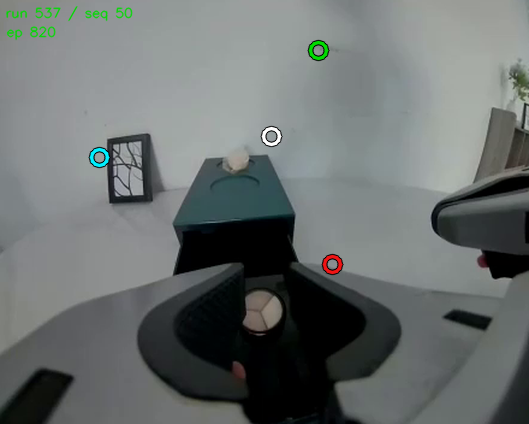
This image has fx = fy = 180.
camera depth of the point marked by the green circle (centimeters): 28.6
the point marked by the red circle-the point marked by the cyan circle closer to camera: point marked by the red circle
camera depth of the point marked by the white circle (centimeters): 38.5
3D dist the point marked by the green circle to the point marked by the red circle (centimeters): 41.6
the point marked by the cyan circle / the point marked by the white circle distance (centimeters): 43.0
